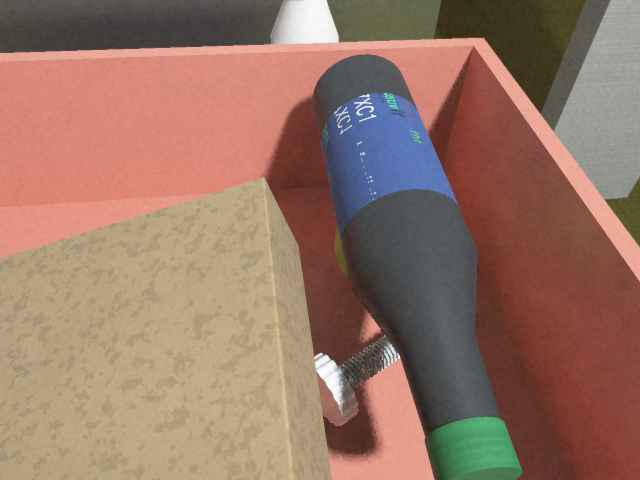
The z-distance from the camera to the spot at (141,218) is 216 millimeters.
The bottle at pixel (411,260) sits 214 millimeters from the camera.
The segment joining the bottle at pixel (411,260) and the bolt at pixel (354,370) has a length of 96 millimeters.
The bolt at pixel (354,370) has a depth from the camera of 284 millimeters.
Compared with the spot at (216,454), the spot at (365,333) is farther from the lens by 185 millimeters.
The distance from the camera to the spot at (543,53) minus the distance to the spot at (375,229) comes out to 1775 millimeters.
